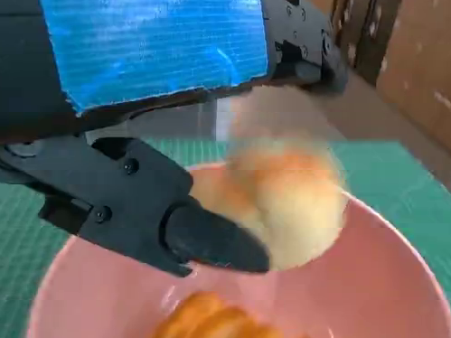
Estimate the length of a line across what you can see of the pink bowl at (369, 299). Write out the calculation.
True size ~ 19.2 cm
Edges: (45, 276), (434, 276)
Size in pixels = 434 - 45 = 389 px
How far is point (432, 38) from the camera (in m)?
2.126
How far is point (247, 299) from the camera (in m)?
0.254
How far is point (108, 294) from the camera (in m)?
0.189
